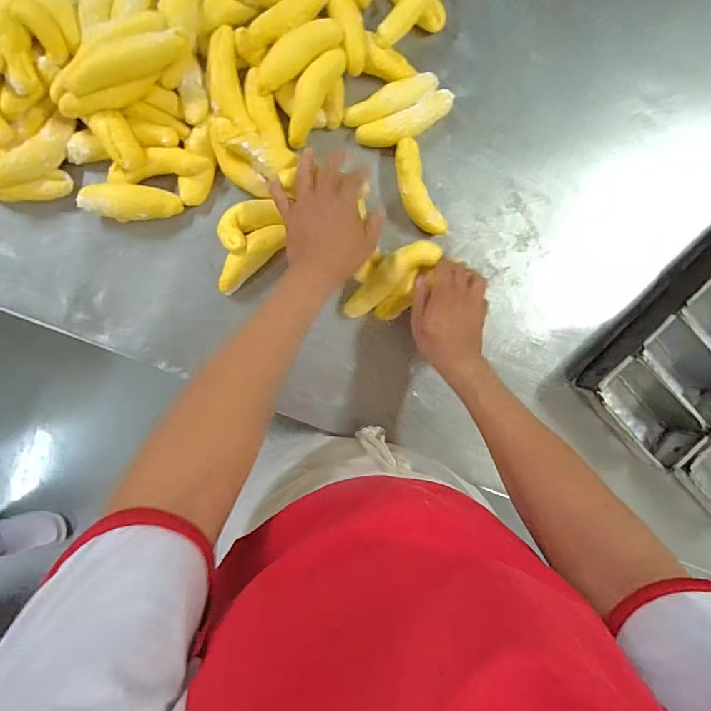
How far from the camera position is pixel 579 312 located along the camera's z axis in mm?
612

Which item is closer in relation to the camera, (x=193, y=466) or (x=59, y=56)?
(x=193, y=466)

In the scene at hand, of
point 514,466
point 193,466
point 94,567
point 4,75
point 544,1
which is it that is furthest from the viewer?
point 544,1

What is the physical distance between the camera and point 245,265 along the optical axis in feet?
1.738

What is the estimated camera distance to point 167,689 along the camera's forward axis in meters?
0.201

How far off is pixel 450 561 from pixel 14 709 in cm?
20.4

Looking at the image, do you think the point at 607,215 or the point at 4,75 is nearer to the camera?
the point at 4,75

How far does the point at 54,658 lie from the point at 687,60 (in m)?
0.888

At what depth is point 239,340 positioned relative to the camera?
383 millimetres

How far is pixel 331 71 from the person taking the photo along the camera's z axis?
0.519 meters

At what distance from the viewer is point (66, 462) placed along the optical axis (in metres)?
1.379

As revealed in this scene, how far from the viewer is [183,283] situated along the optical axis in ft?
1.863

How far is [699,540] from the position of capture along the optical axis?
2.165 feet

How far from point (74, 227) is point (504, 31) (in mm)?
604

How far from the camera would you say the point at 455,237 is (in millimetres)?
590

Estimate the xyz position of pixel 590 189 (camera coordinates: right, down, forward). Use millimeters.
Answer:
(321, -227, 611)

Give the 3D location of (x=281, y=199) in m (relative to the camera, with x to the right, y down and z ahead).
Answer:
(-0.081, -0.171, 0.491)

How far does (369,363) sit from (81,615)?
425mm

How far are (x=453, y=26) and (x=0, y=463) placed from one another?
65.31 inches

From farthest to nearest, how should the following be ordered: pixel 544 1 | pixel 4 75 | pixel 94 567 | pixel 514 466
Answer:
pixel 544 1 → pixel 4 75 → pixel 514 466 → pixel 94 567

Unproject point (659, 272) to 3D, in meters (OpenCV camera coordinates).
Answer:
(0.423, -0.116, 0.623)

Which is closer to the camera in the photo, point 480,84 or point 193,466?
point 193,466
